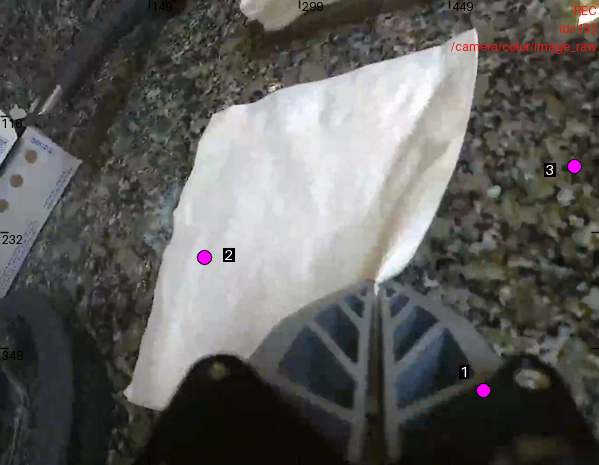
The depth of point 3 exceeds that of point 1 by 5.9 centimeters.
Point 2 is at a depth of 21.8 centimeters.
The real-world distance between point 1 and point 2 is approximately 16.4 centimeters.
